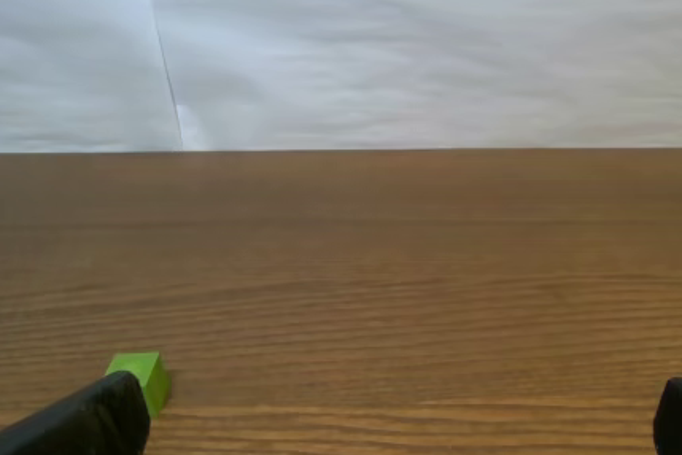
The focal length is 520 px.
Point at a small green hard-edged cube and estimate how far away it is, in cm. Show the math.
Pixel: (140, 360)
Edges: (123, 353), (167, 397)
Size in pixels = sqrt((167 - 123)^2 + (397 - 353)^2) = 62 px
Actual size ≈ 3.7 cm
Distance from the camera = focal length * actual size / size in pixels = 520 * 3.7 / 62 = 31.0 cm
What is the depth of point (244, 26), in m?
0.547
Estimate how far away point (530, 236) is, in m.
0.469
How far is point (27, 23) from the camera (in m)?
0.540
